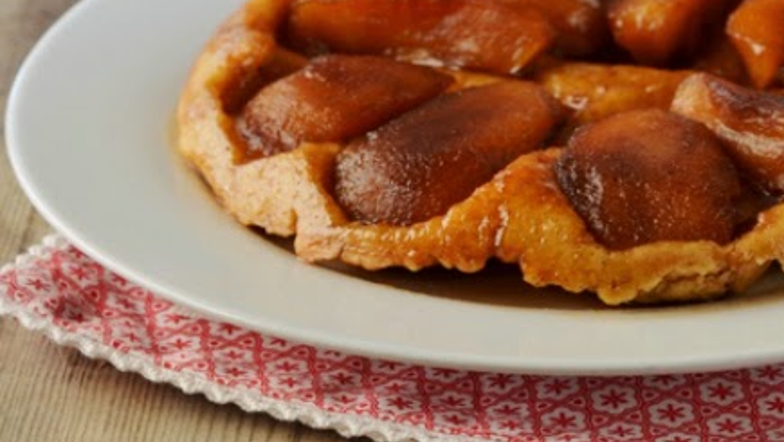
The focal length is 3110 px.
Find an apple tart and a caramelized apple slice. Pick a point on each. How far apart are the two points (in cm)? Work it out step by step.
Apple tart: pixel (602, 96), depth ~ 80.5 cm
Caramelized apple slice: pixel (420, 26), depth ~ 83.3 cm
Offset across the image ~ 5.1 cm
Depth offset = 83.3 - 80.5 = 2.8 cm
Total distance = sqrt(offset across the image**2 + depth offset**2) = sqrt(5.1**2 + 2.8**2) = 5.8 cm
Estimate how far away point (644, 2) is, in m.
0.840
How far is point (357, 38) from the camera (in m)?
0.836
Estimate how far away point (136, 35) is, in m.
0.856
